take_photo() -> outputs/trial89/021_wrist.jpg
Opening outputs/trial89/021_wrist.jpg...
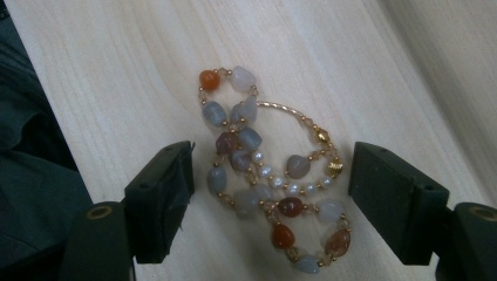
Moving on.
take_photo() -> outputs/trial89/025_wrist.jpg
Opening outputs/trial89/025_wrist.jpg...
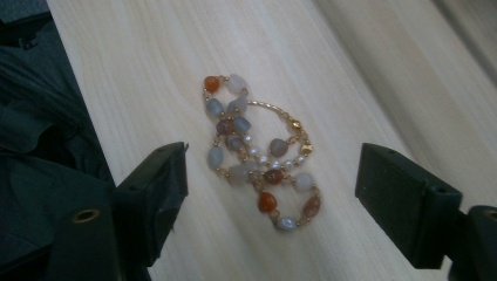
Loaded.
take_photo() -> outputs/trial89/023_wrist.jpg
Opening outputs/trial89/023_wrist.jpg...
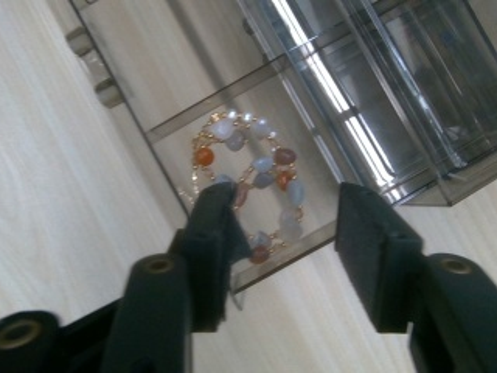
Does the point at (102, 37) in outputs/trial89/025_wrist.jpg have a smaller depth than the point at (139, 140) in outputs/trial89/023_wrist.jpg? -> Yes
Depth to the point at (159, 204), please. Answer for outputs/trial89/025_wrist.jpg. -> About 7.1 centimeters
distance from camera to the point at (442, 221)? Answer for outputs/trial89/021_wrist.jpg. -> About 6.2 centimeters
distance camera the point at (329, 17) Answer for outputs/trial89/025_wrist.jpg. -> About 15.6 centimeters
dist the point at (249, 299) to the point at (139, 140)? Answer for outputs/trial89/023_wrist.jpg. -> About 12.6 centimeters
